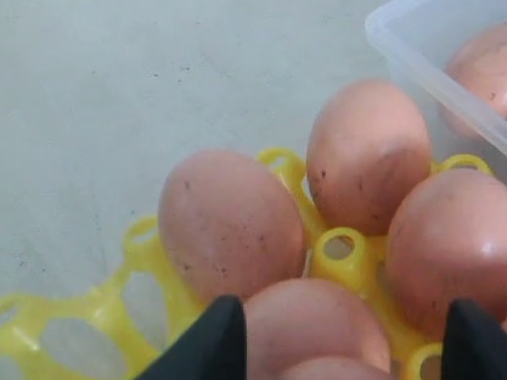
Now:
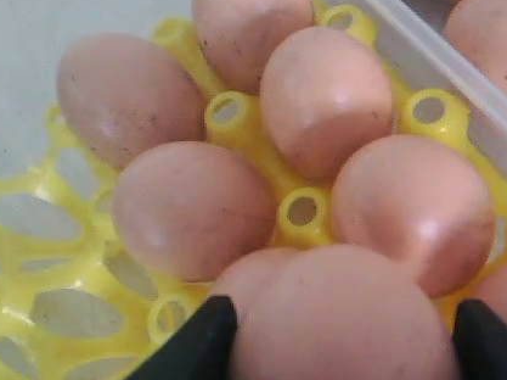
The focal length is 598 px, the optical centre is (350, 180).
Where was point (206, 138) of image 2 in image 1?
[307, 275]
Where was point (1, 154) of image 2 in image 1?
[44, 272]
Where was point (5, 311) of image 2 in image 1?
out of view
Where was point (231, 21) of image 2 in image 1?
[359, 155]
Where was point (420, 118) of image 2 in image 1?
out of view
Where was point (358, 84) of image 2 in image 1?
out of view
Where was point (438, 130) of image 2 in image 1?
out of view
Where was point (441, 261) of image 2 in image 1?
out of view
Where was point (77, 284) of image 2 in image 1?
out of view
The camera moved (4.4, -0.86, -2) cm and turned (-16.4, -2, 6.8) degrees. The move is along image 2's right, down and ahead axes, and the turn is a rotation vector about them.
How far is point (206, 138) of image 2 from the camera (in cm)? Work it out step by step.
Match in image 1: (307, 275)
Lens distortion: small
Without the rotation = (307, 275) rotated by (16.4, 2, -6.8) degrees = (329, 106)
Parallax in x = 329 − 206 = 123 px
Pixels from centre = 329 − 350 = -21 px
Depth = (focal length × move right − pixels from centre × move ahead) ÷ parallax = (598 × 4.4 − (-21) × (-2)) ÷ 123 = (2631.2 − 42) ÷ 123 = 2589.2 ÷ 123 = 21.1 cm
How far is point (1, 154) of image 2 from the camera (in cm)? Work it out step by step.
Match in image 1: (44, 272)
Lens distortion: small
Without the rotation = (44, 272) rotated by (16.4, 2, -6.8) degrees = (76, 133)
Parallax in x = 76 − 1 = 75 px
Pixels from centre = 76 − 350 = -274 px
Depth = (focal length × move right − pixels from centre × move ahead) ÷ parallax = (598 × 4.4 − (-274) × (-2)) ÷ 75 = (2631.2 − 548) ÷ 75 = 2083.2 ÷ 75 = 27.8 cm
